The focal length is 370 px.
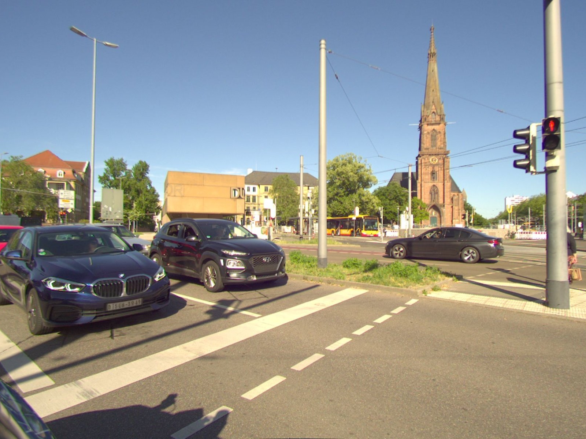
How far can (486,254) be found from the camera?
46.4 ft

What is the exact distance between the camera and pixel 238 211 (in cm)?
4573

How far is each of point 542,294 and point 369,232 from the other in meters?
40.2

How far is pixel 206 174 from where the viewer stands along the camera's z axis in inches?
1749

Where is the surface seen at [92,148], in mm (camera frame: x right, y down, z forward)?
(-11714, -4026, 21589)

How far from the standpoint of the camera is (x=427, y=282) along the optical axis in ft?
27.6

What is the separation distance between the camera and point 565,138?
579 centimetres

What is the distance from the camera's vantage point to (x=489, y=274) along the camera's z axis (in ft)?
36.5

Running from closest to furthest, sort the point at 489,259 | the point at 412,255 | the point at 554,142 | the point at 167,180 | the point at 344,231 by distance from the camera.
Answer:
1. the point at 554,142
2. the point at 489,259
3. the point at 412,255
4. the point at 167,180
5. the point at 344,231

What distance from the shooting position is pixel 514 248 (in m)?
14.0

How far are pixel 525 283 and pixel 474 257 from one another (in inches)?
211

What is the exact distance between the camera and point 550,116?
6139mm

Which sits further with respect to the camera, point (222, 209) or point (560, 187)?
point (222, 209)

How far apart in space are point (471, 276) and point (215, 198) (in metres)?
37.1

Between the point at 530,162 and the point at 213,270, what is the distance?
20.8 feet

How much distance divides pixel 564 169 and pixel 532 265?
905cm

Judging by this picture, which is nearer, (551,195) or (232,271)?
(551,195)

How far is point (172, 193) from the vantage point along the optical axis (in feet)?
141

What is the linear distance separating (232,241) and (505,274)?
342 inches

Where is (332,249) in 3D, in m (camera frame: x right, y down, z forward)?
(2.48, 1.85, 22.91)

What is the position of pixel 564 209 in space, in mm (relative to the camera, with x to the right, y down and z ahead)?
(4570, -155, 6033)

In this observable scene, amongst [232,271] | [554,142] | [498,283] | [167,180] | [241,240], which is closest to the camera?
[554,142]
